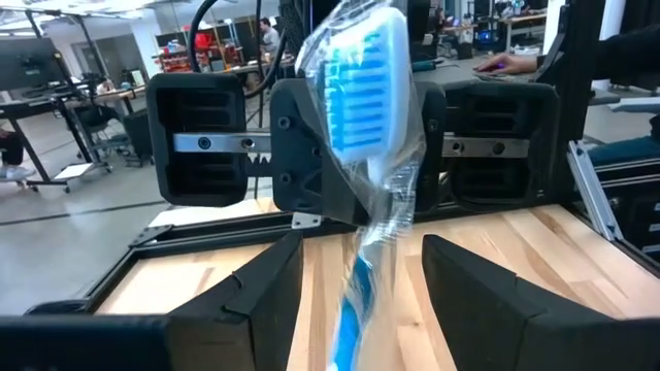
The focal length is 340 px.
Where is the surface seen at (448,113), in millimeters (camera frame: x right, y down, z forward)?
(59, -38, 170)

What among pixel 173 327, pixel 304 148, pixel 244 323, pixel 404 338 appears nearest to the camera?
pixel 173 327

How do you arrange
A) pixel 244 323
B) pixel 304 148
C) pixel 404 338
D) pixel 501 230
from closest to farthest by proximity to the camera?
1. pixel 244 323
2. pixel 304 148
3. pixel 404 338
4. pixel 501 230

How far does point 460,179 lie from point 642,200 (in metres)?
0.62

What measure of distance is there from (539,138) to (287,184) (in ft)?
0.42

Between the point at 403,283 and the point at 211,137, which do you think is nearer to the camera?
the point at 211,137

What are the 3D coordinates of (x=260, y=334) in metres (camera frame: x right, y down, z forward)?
(-0.014, 0.029, 0.065)

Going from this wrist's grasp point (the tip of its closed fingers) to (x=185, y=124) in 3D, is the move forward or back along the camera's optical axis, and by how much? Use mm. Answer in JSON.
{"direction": "forward", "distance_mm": 56}

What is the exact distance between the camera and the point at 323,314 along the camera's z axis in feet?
1.43

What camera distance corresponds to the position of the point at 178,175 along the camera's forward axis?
17.1 cm

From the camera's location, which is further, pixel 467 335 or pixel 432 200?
pixel 432 200

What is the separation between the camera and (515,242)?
0.52 m

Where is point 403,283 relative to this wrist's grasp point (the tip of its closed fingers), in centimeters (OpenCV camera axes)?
(9.0, 11.4, 36.1)

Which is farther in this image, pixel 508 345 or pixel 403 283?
pixel 403 283

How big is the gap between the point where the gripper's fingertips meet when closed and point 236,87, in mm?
103

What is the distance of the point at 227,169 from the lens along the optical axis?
17.5cm

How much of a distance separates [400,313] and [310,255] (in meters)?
0.20

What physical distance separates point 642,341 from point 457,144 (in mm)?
141

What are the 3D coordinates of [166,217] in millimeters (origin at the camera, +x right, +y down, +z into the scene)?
(-366, 63, 732)

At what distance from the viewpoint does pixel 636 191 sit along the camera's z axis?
57.8cm

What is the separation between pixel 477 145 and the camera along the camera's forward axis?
0.17 meters

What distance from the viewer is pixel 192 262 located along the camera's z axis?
0.58 metres

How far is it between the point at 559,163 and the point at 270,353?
605mm

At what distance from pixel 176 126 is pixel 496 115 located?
16.0cm

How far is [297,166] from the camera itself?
6.44 inches

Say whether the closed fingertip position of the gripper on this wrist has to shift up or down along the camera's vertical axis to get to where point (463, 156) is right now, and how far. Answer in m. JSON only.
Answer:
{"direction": "up", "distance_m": 0.036}

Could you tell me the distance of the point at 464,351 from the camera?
0.08m
